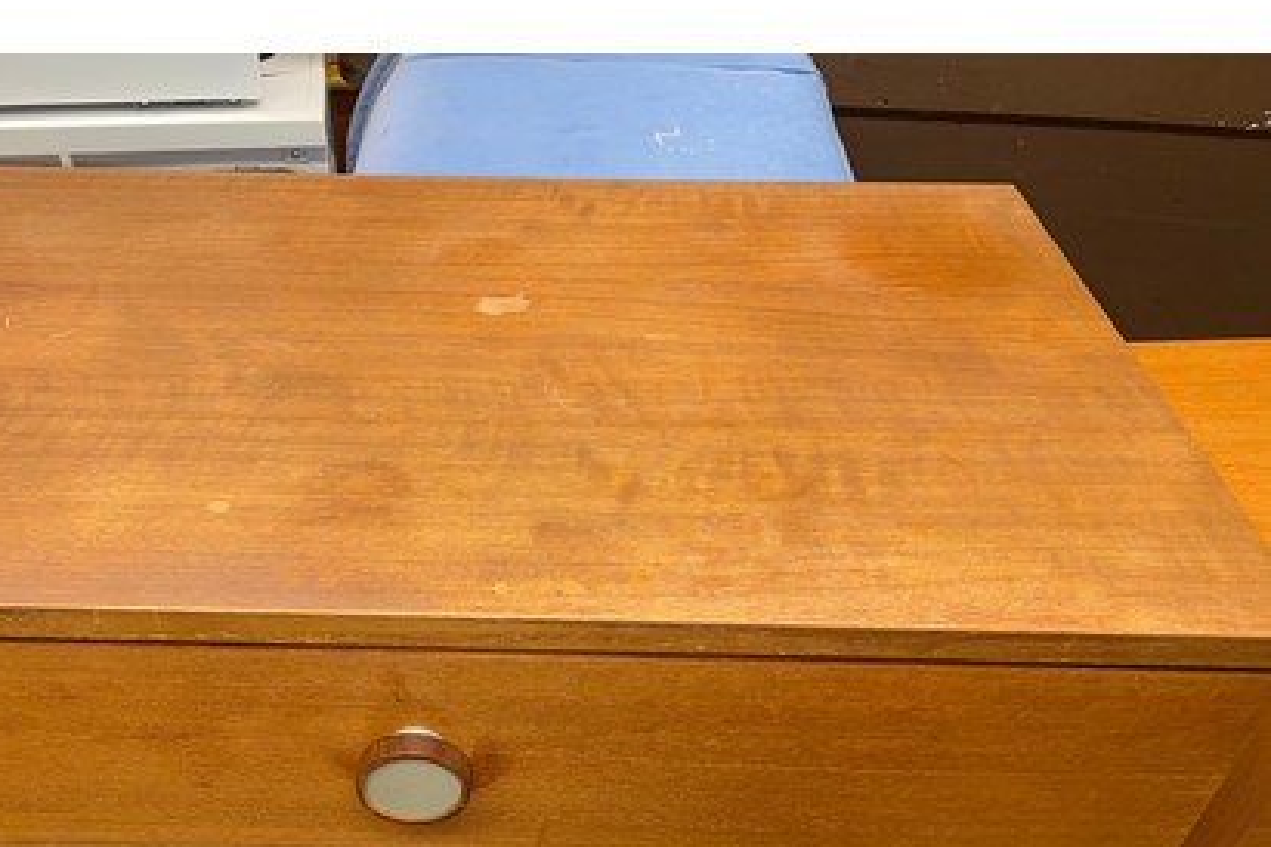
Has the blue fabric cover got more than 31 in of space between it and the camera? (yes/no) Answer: Yes.
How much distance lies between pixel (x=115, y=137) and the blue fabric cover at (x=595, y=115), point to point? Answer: ~17.3 in.
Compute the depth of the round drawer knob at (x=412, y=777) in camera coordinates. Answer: ~31.1 in.
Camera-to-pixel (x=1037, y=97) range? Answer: ~64.5 in.
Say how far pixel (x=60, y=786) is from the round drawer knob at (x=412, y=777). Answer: ~7.2 in.
